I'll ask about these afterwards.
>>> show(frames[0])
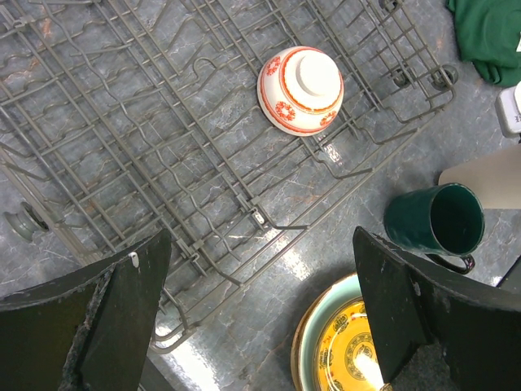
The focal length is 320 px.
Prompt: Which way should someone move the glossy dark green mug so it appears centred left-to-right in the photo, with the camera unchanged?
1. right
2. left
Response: 2

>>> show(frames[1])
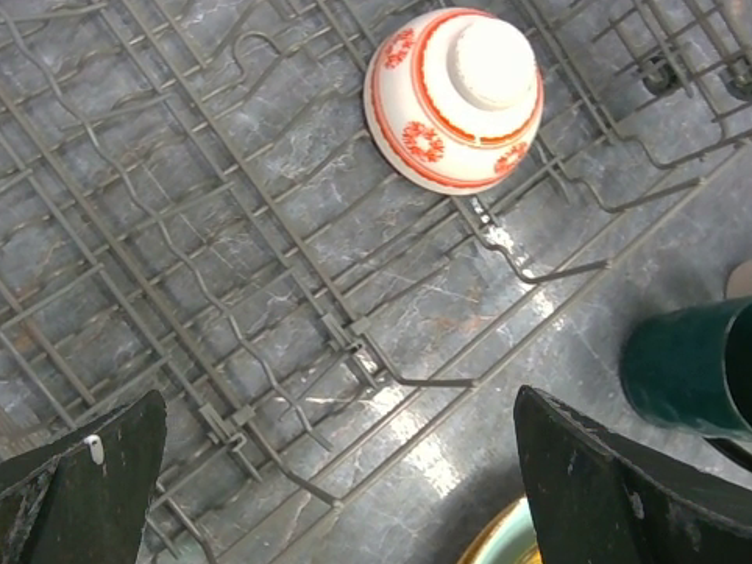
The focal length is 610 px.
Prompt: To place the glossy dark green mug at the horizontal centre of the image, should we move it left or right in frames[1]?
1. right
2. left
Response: 2

